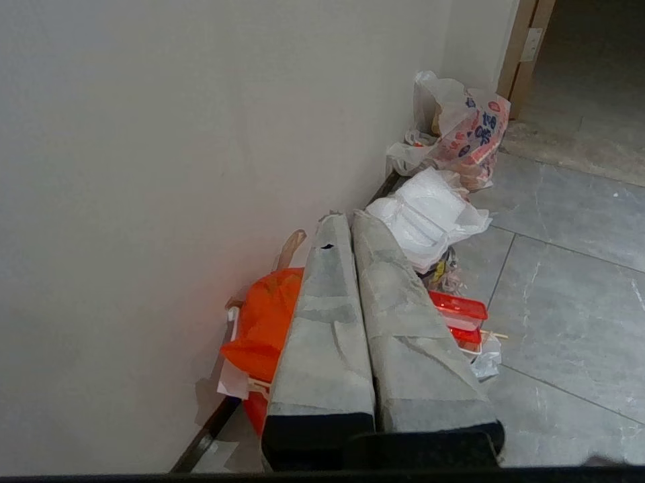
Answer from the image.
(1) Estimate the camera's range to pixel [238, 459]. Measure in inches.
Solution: Approximately 30.2 inches.
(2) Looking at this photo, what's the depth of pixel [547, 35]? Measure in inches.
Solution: Roughly 86.4 inches from the viewpoint.
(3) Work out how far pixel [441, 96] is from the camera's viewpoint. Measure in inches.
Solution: Its depth is about 48.4 inches.
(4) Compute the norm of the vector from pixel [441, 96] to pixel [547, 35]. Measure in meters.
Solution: roughly 1.389 meters
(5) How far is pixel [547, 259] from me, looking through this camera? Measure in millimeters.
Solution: Maybe 1097 millimeters.
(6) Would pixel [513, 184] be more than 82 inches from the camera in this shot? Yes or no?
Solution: no
